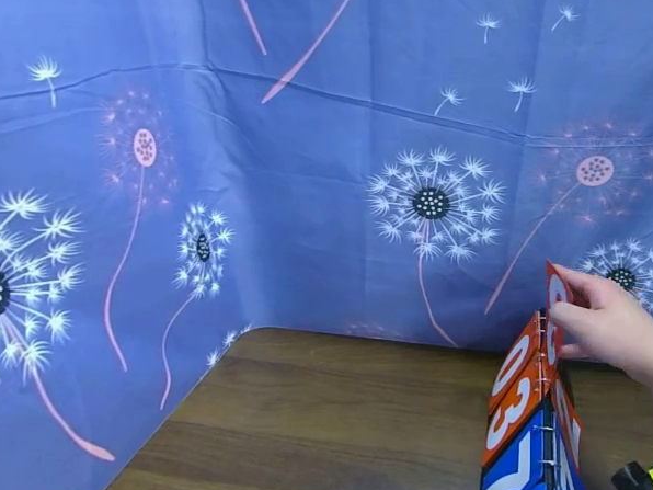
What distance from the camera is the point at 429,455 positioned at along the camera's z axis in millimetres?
621

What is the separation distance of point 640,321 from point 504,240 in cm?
27.7

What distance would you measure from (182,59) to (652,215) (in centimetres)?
61.3

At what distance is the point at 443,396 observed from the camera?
27.91 inches

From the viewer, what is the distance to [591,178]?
546 millimetres

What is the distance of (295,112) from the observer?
655 mm

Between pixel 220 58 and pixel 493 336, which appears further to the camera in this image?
pixel 493 336

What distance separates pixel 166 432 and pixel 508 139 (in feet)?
1.931

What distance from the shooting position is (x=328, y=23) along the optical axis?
0.579 metres

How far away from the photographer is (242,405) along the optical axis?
0.749m

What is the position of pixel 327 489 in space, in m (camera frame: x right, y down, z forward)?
(0.005, 0.303, 0.611)

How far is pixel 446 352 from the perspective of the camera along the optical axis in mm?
807

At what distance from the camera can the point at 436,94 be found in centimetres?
57.8

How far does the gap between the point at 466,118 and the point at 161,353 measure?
49.0 cm

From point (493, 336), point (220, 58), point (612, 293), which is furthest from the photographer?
point (493, 336)

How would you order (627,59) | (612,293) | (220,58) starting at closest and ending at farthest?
(612,293), (627,59), (220,58)

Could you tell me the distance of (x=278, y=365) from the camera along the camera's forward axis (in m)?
0.818

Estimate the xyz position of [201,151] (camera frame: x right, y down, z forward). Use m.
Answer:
(-0.156, -0.135, 0.709)

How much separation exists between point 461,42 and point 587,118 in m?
0.173

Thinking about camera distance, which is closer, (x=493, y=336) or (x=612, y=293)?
(x=612, y=293)

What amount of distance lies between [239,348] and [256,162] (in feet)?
1.152

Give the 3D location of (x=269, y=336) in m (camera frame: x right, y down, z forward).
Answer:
(-0.087, 0.166, 0.901)
